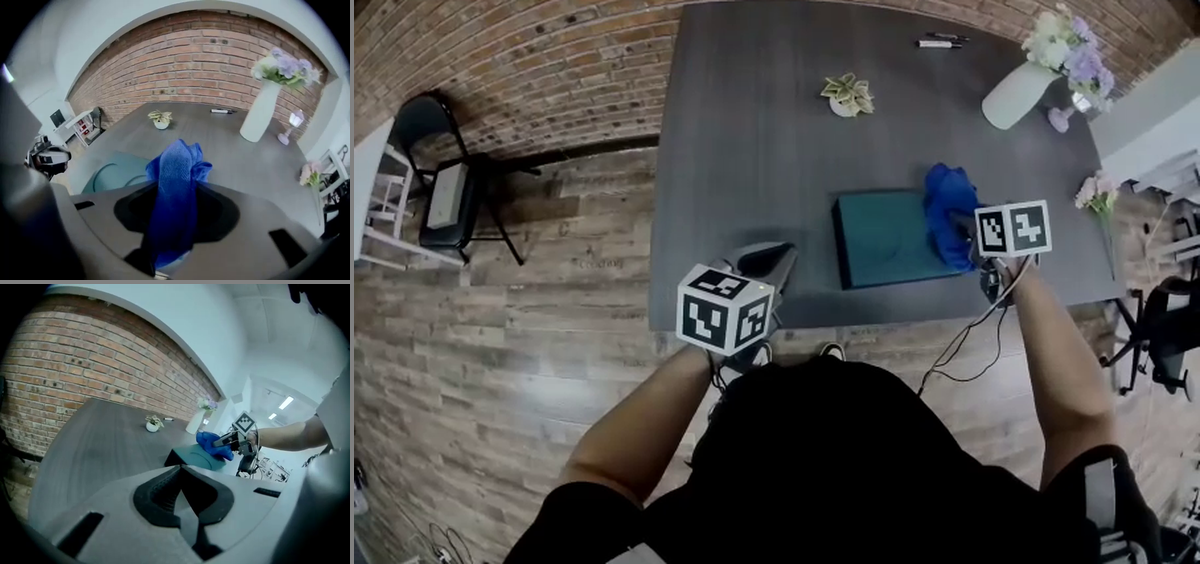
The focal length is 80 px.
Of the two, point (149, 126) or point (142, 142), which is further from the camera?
point (149, 126)

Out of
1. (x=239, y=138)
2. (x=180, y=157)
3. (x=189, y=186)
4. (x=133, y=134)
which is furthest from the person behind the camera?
(x=133, y=134)

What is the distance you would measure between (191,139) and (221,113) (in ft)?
1.036

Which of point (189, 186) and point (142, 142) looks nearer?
point (189, 186)

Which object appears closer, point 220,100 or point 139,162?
point 139,162

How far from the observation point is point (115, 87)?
72.4 cm

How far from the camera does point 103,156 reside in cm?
27.0

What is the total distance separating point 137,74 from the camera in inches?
22.65

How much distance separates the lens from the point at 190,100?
24.17 inches

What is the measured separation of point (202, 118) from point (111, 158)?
418mm

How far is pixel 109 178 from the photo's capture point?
0.451 feet

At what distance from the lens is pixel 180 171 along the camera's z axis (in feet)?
0.277

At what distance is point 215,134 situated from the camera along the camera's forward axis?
32.1 cm

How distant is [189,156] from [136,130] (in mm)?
372

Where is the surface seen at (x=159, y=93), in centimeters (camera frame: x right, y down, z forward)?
(-15.0, -40.2, 64.9)

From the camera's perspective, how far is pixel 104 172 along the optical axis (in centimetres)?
14.8

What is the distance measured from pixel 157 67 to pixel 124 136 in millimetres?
568

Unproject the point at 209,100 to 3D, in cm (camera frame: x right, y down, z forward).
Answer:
(24.4, -29.4, 56.6)

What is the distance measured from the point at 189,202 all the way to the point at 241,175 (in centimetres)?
20.9

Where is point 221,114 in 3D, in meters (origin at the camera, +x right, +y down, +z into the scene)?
(0.263, -0.146, 0.443)

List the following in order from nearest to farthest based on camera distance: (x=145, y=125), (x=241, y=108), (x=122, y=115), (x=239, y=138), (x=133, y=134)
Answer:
(x=239, y=138)
(x=133, y=134)
(x=145, y=125)
(x=241, y=108)
(x=122, y=115)

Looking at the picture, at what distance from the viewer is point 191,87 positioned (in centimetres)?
54.5
